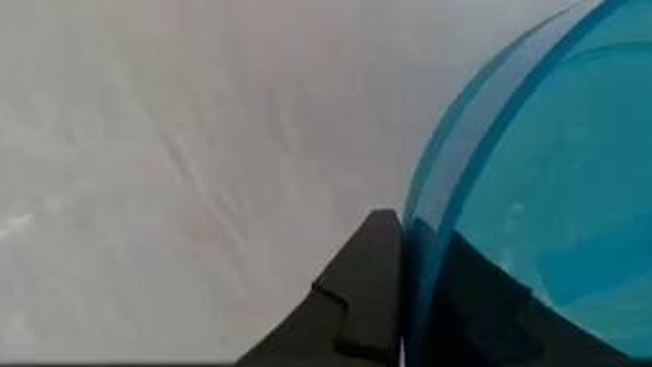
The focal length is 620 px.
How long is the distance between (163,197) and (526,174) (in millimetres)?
82

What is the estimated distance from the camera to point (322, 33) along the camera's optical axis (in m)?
0.13

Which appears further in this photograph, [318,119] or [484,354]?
[318,119]

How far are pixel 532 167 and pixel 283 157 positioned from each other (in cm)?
5.4

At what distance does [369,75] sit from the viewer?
0.438ft

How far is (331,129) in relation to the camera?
13.7 cm

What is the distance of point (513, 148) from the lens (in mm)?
130

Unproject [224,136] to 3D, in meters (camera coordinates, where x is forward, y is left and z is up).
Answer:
(0.140, 0.023, 0.011)

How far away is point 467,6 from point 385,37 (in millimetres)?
19

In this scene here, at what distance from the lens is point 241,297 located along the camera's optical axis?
5.79 inches

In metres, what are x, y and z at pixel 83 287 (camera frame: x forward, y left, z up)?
(0.152, 0.058, -0.025)

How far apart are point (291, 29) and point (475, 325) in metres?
0.08

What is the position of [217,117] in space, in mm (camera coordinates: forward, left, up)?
(140, 24, 15)

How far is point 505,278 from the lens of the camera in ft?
0.26

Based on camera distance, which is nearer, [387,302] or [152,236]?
[387,302]

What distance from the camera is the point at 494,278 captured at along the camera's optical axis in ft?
0.26

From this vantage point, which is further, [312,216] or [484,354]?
[312,216]

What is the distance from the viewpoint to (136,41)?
139 mm

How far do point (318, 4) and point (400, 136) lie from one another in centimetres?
3.4

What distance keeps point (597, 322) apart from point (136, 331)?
0.350ft

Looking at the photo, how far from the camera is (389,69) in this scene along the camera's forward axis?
13.3 centimetres
